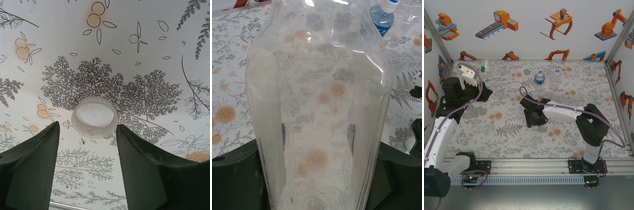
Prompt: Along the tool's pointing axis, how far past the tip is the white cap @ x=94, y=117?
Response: about 1.5 centimeters

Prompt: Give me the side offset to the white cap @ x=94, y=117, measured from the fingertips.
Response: 0.6 centimeters right

